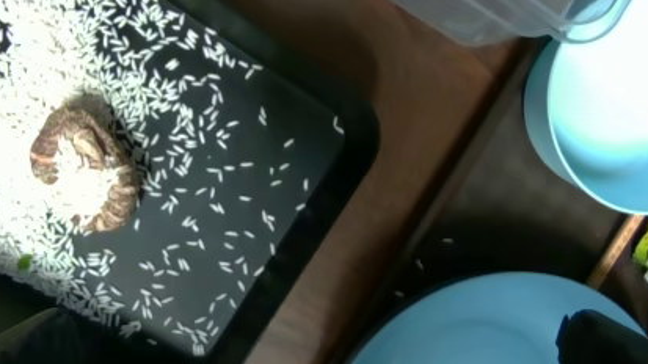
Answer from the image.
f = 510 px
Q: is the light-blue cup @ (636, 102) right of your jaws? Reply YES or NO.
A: YES
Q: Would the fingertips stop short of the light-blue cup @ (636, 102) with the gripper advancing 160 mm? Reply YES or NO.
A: YES
